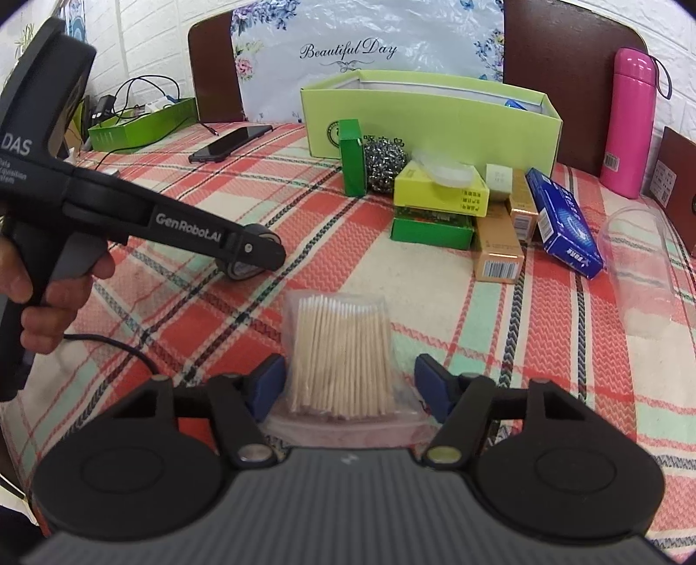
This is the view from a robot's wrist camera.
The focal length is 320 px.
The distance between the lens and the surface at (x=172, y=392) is 0.08 m.
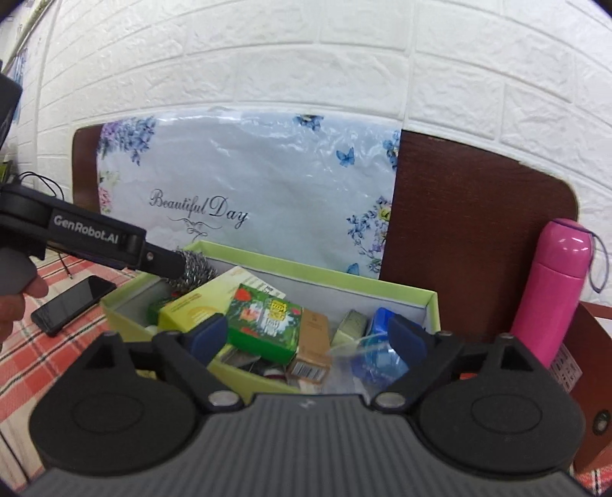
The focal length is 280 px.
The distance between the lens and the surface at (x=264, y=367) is 0.21 m.
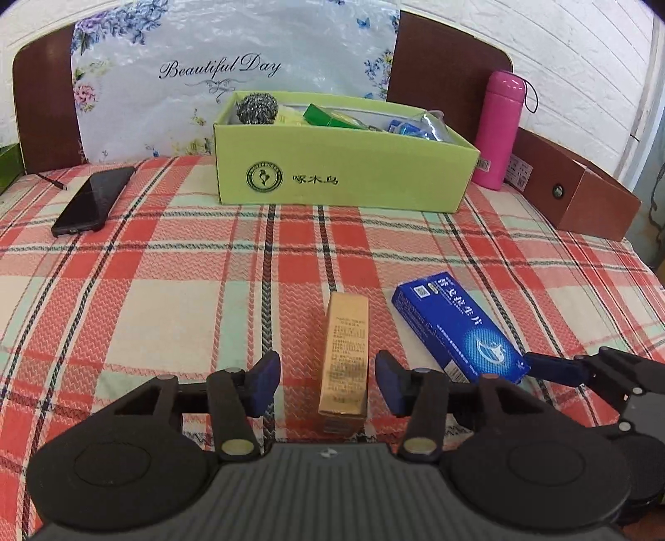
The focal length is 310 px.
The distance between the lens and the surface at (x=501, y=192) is 0.44 m.
